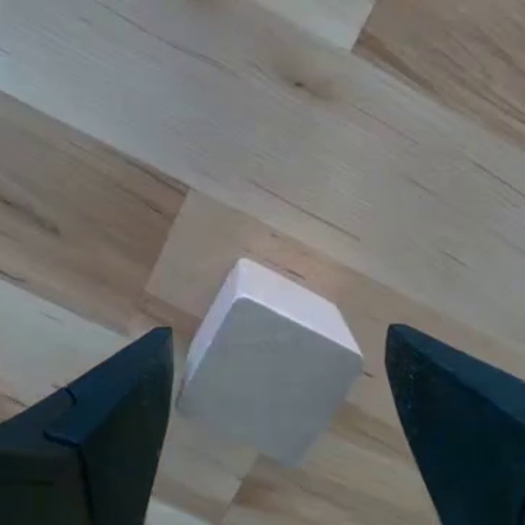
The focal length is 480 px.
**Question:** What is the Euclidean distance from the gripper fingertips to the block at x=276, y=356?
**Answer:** Estimated at 13 millimetres.

